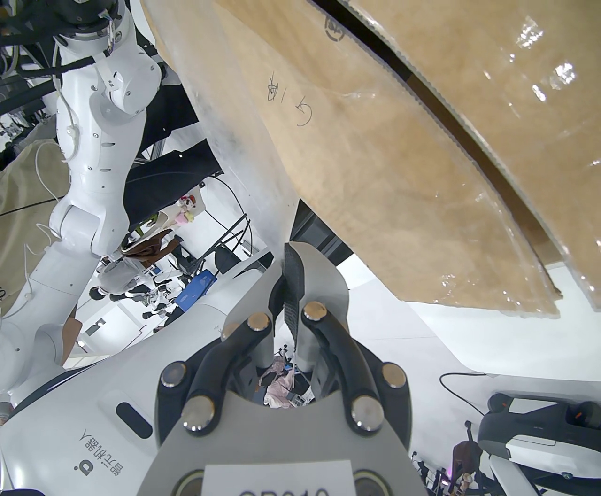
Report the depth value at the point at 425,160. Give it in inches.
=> It's about 3.9 in away.
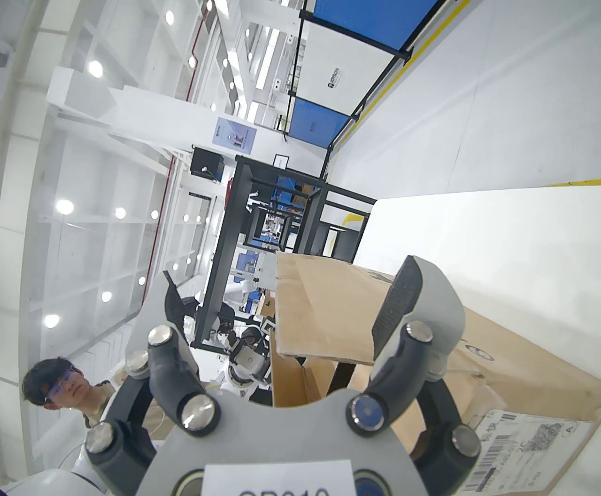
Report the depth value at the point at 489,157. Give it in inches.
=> It's about 39.3 in away.
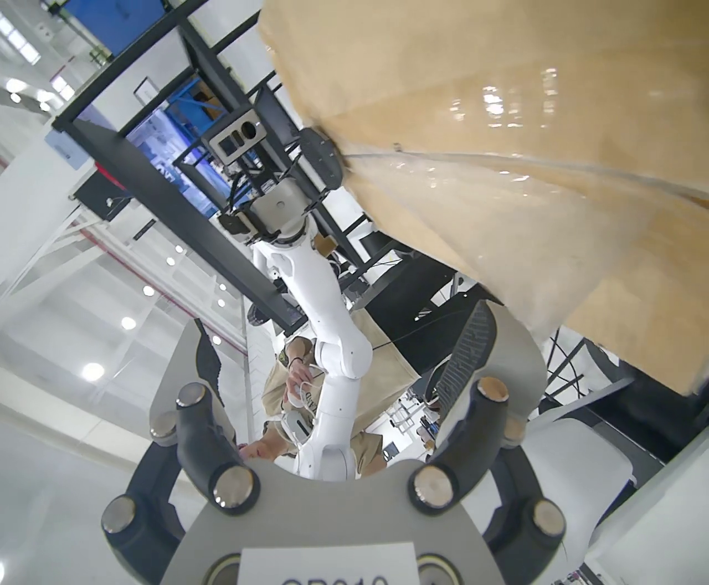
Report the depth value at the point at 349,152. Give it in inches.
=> It's about 8.8 in away.
